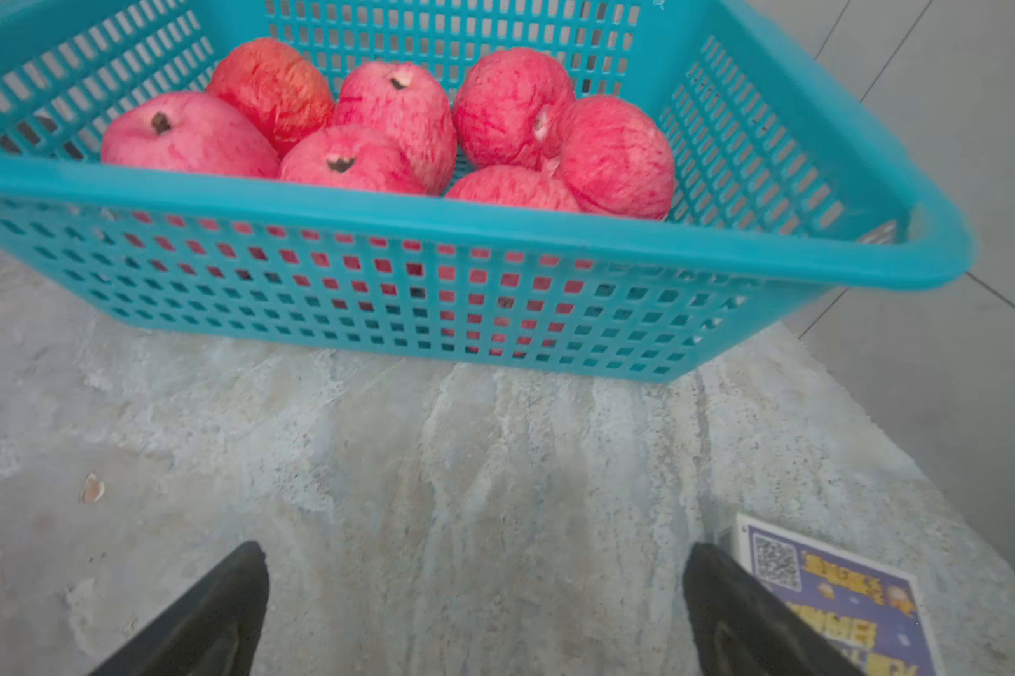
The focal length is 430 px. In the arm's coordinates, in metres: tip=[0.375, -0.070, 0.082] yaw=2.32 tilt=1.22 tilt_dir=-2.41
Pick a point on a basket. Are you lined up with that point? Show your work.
Basket: at (412, 210)
Spot straight below the gripper: (471, 621)
Offset right in the picture ≈ -0.019 m
Offset up in the picture ≈ 0.067 m
Picture right, in the arm's axes = (cos(yaw), sin(yaw)) = (cos(2.32), sin(2.32)) = (-0.681, 0.732)
Picture up, in the arm's axes = (-sin(yaw), cos(yaw)) = (-0.732, -0.681)
Move = offset right × picture right + offset up × picture up = -0.019 × (-0.681, 0.732) + 0.067 × (-0.732, -0.681) = (-0.036, -0.060) m
Target = tip + move = (0.375, -0.070) + (-0.036, -0.060) = (0.339, -0.130) m
Length of the move = √((-0.036)² + (-0.060)²) = 0.070 m
Lined up (within 0.02 m)? 0.070 ≥ 0.02, so no
